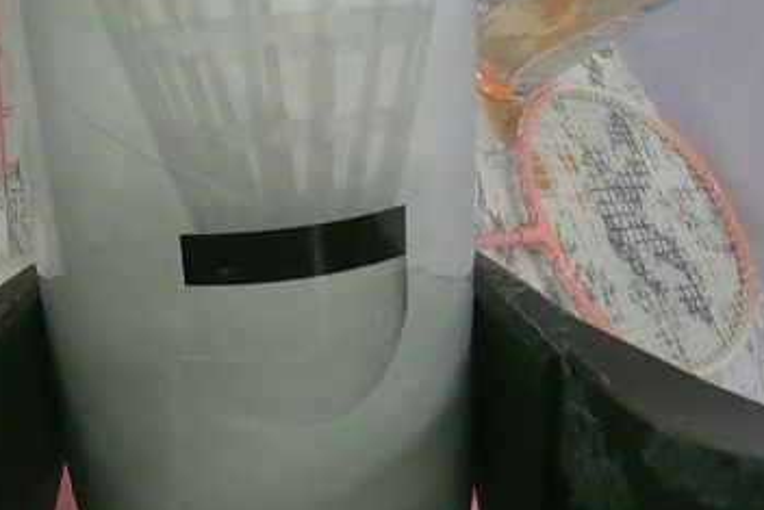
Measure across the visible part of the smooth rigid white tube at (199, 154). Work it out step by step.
True size ≈ 5.4 cm
Endpoints: (40, 154), (472, 154)
Size in the image = 472 - 40 = 432 px
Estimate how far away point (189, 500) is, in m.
0.10
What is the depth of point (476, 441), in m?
0.13
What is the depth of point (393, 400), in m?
0.10
